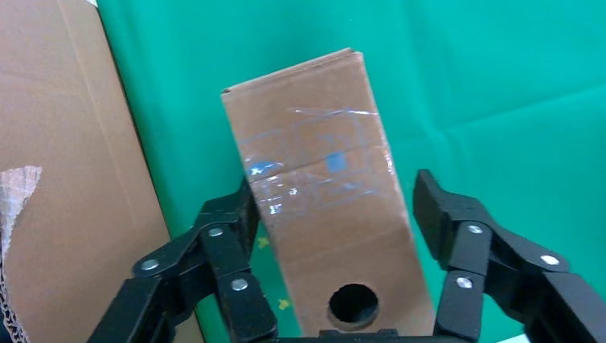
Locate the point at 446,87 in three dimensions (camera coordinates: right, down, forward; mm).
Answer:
(160, -93, 383)

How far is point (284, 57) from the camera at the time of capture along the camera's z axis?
37.7 centimetres

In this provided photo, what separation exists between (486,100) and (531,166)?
0.10 metres

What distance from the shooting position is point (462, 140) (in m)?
0.39

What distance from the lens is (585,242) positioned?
42.6 centimetres

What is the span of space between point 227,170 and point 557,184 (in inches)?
15.51

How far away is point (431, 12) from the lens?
0.37m

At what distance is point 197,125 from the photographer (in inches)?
15.47

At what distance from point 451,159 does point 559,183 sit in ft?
0.47

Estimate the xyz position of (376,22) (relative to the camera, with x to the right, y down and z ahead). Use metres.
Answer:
(0.079, -0.160, 0.372)

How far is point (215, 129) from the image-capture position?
1.294 feet

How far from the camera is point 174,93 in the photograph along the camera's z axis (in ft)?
1.27

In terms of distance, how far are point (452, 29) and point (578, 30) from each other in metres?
0.15

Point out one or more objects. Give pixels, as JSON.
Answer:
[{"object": "box", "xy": [316, 136]}]

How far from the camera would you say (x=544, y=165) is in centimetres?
40.4
